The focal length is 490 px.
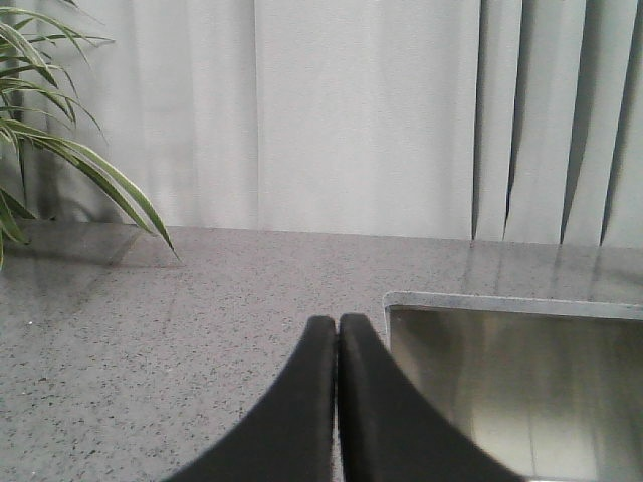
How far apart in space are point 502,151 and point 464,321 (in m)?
0.246

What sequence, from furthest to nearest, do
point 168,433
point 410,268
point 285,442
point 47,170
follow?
point 47,170, point 410,268, point 168,433, point 285,442

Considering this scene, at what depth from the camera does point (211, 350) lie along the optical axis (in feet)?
1.245

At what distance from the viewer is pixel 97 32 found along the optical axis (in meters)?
0.632

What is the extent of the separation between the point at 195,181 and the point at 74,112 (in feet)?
0.589

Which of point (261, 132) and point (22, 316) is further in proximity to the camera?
point (261, 132)

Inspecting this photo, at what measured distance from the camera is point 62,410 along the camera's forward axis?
311 millimetres

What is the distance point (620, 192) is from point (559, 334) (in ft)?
0.850

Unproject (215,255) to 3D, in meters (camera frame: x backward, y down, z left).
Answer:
(-0.575, 0.042, 0.110)

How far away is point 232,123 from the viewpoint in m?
0.631

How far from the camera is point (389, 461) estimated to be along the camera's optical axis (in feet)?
0.207

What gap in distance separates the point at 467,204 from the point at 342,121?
0.631ft

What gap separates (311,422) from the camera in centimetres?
7.4

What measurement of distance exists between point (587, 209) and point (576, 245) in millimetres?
47

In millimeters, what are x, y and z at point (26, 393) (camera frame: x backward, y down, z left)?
(-326, 114, 185)

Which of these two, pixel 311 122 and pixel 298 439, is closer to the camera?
pixel 298 439

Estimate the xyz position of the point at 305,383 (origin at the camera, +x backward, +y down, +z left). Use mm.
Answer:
(-85, 28, 1)

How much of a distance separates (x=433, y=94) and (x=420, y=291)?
252 mm

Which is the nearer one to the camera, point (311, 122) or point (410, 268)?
point (410, 268)

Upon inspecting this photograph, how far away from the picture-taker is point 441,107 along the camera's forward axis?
60.5cm

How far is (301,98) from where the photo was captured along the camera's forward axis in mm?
615

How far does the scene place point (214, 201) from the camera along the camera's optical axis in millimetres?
666

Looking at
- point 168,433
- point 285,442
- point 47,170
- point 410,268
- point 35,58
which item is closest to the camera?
point 285,442
